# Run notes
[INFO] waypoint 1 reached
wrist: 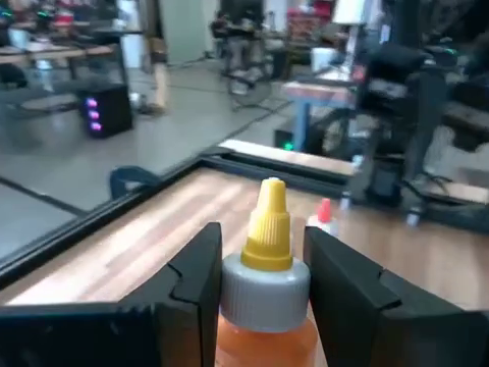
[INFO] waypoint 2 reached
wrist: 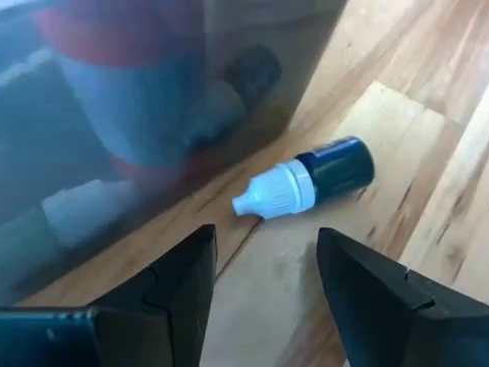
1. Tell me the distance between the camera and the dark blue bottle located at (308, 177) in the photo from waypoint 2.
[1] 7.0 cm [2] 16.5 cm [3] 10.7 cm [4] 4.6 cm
3
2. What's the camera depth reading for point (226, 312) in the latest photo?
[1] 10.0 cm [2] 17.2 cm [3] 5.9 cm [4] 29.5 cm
1
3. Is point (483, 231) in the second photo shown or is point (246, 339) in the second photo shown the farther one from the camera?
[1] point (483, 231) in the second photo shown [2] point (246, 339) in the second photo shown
1
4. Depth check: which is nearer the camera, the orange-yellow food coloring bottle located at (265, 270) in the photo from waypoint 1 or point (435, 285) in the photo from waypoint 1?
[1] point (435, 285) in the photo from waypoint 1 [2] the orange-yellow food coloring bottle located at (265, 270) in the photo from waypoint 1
2
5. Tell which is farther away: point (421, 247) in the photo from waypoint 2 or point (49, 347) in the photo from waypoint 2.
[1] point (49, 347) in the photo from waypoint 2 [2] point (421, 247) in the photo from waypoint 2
2
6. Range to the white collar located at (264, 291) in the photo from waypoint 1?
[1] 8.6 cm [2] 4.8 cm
1
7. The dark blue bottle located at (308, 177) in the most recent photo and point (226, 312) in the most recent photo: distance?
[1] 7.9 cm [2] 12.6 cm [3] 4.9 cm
3
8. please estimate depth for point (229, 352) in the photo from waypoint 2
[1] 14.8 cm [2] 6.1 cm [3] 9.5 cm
3
